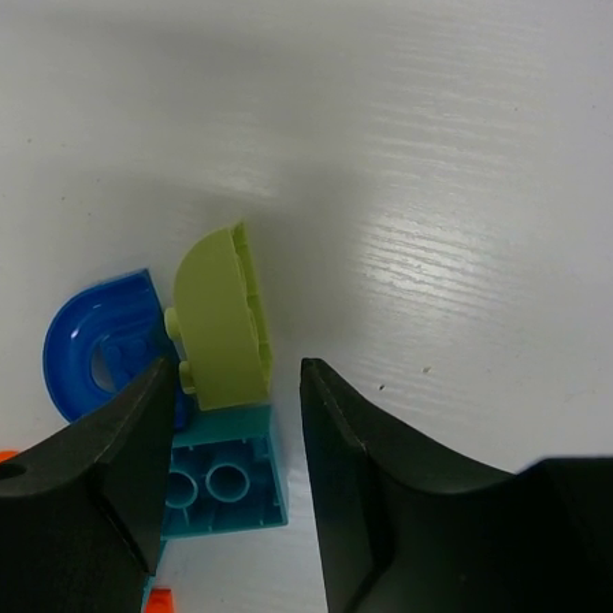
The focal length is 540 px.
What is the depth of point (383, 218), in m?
0.162
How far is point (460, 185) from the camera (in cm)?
15.8
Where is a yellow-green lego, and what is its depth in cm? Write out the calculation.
Pixel: (216, 318)
Edge pixels: (198, 242), (233, 406)
Size in pixels = √((233 - 198)² + (406 - 242)²) = 168 px
Real size ≈ 4.0 cm
Distance = focal length × real size / size in pixels = 540 × 4.0 / 168 = 12.9 cm
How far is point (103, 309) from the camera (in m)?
0.169
